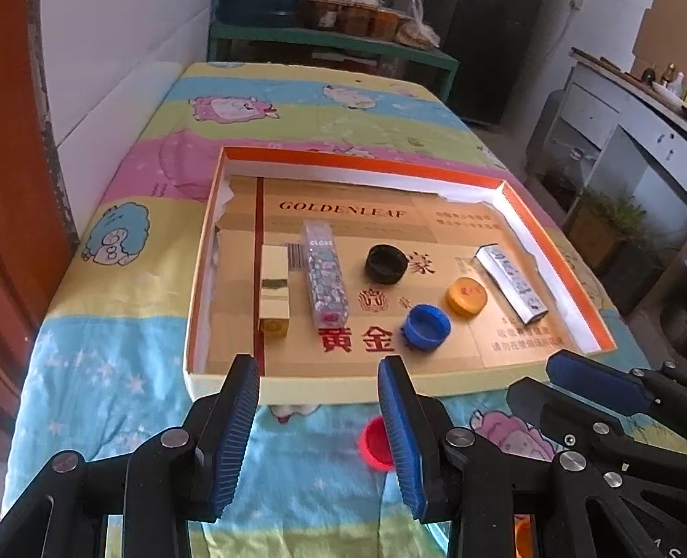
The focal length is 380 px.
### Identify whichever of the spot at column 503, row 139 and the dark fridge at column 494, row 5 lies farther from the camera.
spot at column 503, row 139

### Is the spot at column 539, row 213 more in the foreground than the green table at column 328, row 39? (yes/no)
yes

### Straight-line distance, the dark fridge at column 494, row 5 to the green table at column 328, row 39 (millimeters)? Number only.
1448

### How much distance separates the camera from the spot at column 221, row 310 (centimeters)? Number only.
23.1

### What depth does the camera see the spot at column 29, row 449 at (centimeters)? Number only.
13.5

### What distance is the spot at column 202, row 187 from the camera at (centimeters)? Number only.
31.9

